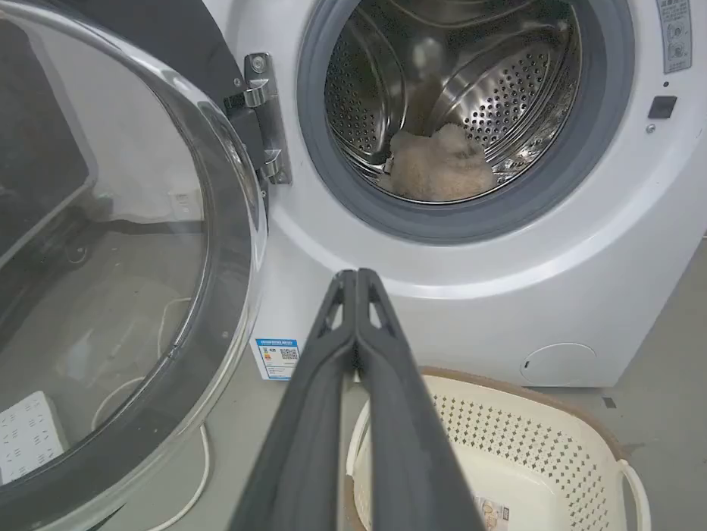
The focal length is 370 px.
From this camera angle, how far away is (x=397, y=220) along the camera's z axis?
478mm

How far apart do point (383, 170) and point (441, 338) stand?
0.376 metres

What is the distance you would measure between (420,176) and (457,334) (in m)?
0.277

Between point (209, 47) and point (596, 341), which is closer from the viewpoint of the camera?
point (209, 47)

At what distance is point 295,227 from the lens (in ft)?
1.601

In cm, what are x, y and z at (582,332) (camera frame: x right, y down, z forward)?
(33.8, 10.0, 53.6)

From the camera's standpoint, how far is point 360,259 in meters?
0.514

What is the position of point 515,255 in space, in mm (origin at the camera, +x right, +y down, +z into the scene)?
(215, -13, 484)

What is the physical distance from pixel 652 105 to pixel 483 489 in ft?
1.745

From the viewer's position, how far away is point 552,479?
1.688ft

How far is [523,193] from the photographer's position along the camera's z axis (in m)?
0.459

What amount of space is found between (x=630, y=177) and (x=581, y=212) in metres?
0.063

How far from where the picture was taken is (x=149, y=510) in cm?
55.2

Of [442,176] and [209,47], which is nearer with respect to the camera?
[209,47]

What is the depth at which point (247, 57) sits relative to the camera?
370mm

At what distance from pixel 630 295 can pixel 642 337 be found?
0.325 ft

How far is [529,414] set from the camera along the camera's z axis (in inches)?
19.55

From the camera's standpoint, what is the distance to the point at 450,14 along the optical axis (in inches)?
24.85

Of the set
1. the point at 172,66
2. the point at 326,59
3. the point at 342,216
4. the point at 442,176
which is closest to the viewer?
the point at 172,66

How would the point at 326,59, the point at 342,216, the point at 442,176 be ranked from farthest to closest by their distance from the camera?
the point at 442,176 → the point at 342,216 → the point at 326,59

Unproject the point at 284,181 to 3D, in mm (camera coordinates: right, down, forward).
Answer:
(-84, -101, 450)

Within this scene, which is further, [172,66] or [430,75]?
[430,75]

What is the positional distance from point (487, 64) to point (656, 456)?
72.1 centimetres
